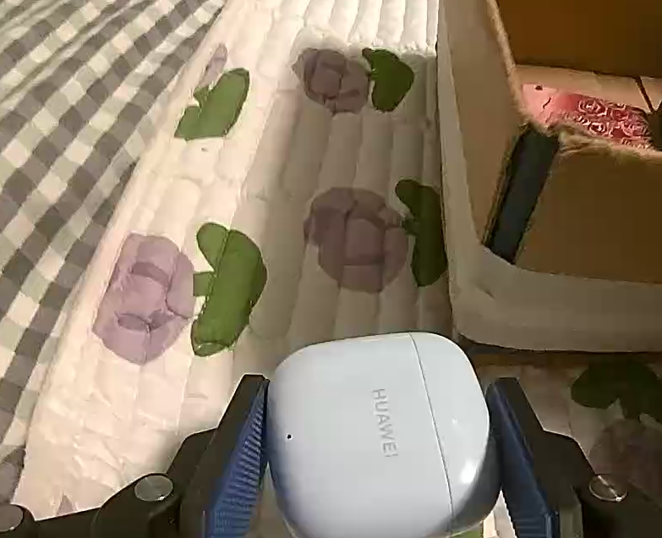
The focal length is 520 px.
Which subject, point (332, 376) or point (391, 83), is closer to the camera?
point (332, 376)

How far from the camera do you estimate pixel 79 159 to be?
0.585 ft

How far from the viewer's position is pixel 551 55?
25.3cm

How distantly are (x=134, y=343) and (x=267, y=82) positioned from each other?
0.140 m

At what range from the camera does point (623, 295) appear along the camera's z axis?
0.394 feet

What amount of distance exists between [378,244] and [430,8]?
0.186m

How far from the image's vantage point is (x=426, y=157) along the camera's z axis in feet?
0.740

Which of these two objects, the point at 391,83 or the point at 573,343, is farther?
the point at 391,83

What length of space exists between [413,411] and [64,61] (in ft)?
0.639

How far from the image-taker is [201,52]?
0.233m

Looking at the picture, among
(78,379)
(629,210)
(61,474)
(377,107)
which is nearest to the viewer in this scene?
(629,210)

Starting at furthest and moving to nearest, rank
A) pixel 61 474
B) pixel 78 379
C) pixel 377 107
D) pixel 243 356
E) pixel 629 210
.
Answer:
pixel 377 107, pixel 243 356, pixel 78 379, pixel 61 474, pixel 629 210

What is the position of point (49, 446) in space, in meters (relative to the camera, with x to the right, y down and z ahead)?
(-0.078, 0.048, 0.122)

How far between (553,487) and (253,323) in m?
0.118

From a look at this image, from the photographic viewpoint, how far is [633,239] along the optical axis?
0.101 meters

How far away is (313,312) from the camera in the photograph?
18.0 cm

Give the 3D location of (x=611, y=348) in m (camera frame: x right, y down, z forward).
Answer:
(0.090, 0.026, 0.149)

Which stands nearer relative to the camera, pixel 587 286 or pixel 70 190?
pixel 587 286

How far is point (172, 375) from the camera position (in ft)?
0.523

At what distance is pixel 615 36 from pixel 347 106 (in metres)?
0.156

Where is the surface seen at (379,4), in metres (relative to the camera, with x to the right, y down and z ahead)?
(0.027, -0.162, 0.290)

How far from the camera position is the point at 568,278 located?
117 millimetres

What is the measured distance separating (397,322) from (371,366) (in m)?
0.069
